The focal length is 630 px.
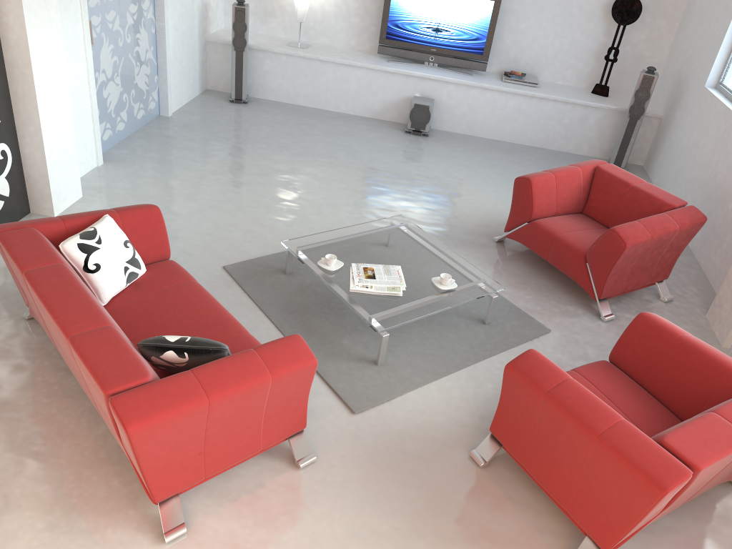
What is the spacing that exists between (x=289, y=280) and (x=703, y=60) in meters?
4.94

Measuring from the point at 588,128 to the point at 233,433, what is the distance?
623cm

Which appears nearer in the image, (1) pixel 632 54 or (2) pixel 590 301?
(2) pixel 590 301

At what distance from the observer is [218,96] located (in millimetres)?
7869

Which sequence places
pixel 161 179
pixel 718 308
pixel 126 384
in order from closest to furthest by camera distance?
pixel 126 384 → pixel 718 308 → pixel 161 179

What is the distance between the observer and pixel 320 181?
6.11 m

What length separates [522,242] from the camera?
5.19m

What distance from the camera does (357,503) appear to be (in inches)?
120

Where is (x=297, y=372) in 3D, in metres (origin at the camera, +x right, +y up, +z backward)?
(-0.31, -0.45, -2.89)

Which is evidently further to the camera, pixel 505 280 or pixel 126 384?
pixel 505 280

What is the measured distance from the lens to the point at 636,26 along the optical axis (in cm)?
747

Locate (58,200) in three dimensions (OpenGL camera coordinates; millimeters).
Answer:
(-2396, 577, -4947)

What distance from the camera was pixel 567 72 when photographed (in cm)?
785

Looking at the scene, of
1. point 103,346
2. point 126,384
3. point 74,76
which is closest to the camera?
point 126,384

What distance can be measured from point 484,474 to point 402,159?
424 centimetres

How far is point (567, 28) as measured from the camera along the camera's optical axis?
24.9 feet

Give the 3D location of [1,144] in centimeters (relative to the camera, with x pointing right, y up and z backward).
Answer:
(-257, 92, -447)

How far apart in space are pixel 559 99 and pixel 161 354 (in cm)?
609

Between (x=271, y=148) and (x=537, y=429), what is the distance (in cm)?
456

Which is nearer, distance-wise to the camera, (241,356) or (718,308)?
(241,356)

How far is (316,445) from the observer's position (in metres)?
3.32

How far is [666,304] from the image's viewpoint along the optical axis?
16.3 feet

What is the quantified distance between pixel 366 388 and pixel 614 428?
1470 mm
